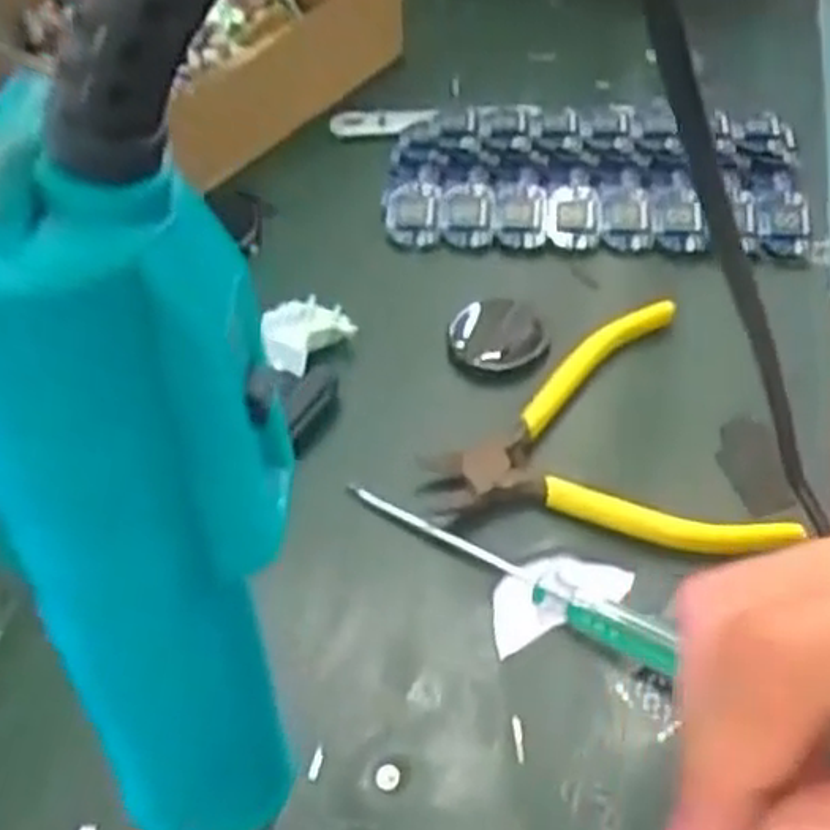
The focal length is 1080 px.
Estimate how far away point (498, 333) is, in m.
0.41
